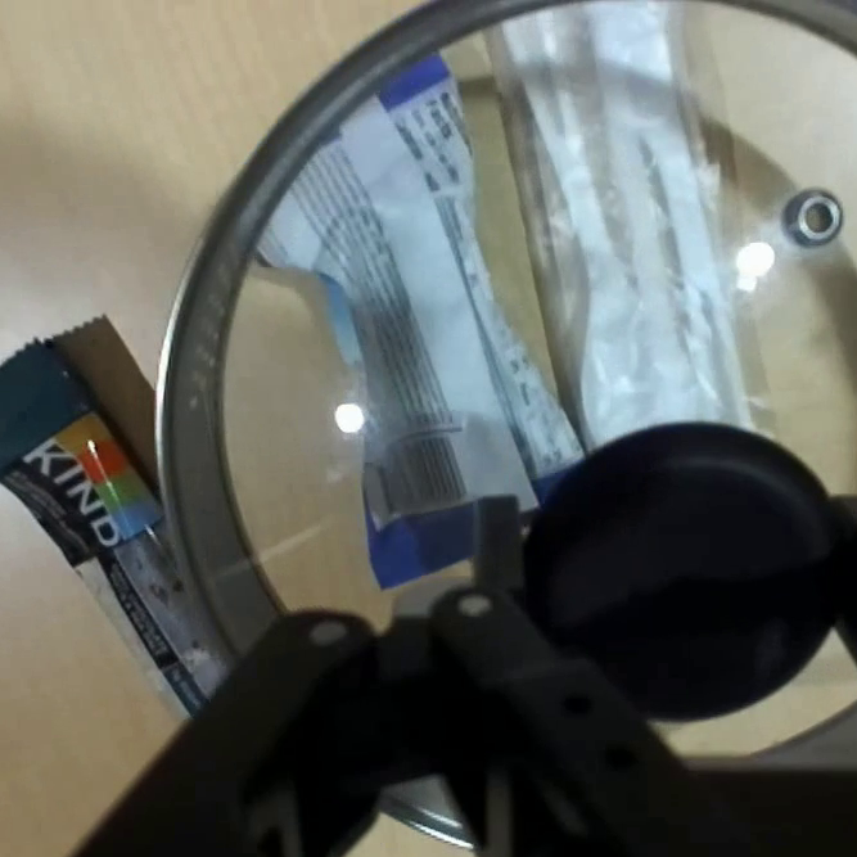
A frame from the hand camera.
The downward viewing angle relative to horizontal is 74°.
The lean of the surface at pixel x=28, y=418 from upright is 75°.
